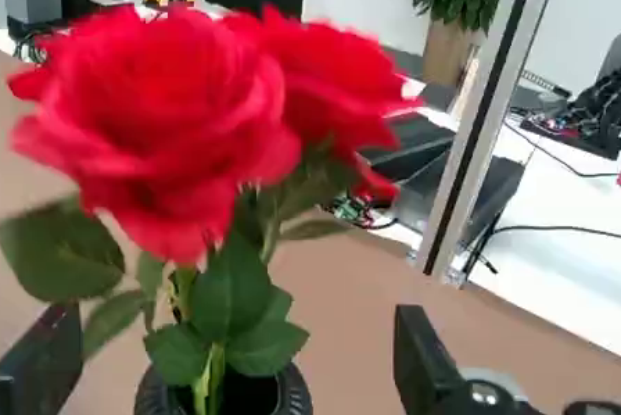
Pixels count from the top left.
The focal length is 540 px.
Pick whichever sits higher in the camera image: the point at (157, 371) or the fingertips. the fingertips
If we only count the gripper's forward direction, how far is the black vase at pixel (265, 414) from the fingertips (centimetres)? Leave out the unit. 8.6
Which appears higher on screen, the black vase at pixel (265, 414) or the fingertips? the fingertips
